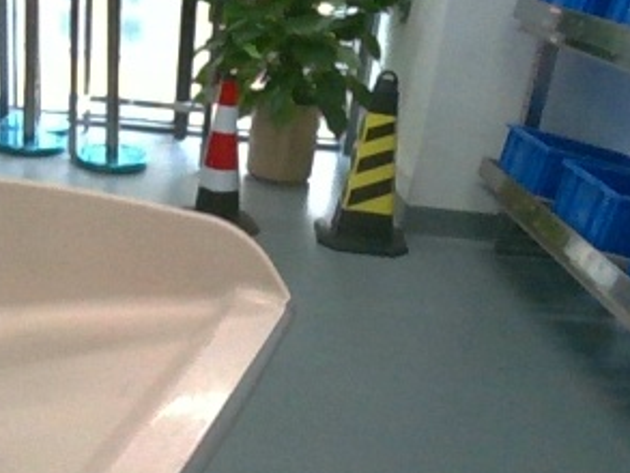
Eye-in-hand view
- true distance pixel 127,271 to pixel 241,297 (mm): 43
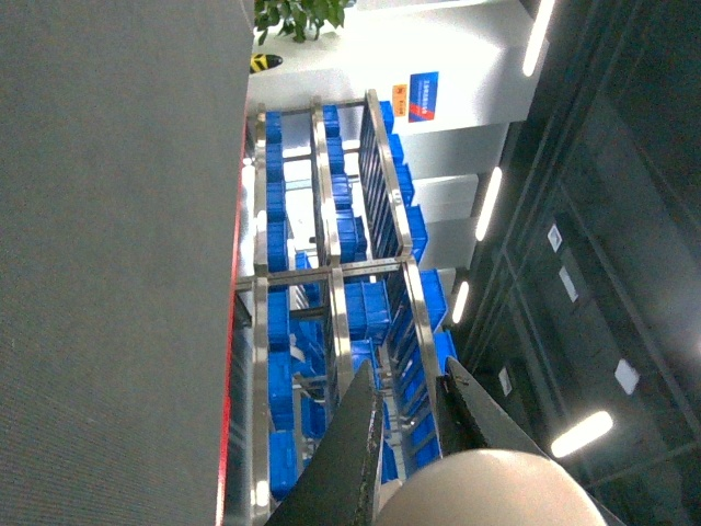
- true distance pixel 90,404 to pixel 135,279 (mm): 126
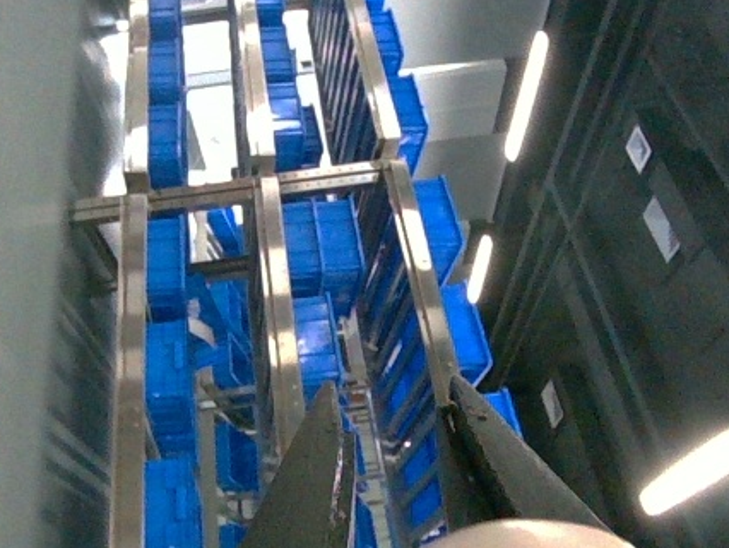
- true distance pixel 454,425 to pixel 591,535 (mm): 26
